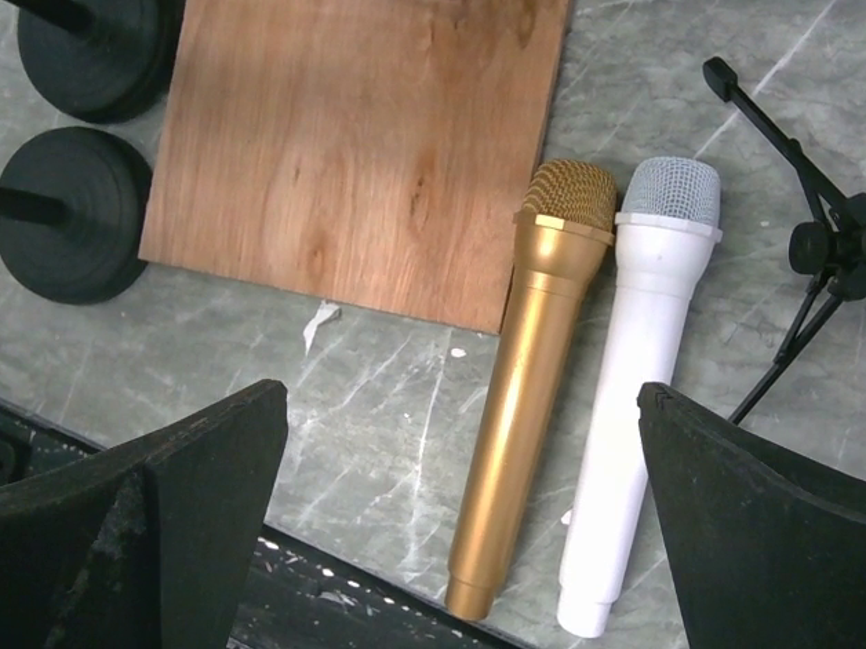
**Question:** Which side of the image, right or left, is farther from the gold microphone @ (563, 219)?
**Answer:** left

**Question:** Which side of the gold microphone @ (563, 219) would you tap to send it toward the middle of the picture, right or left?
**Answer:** right

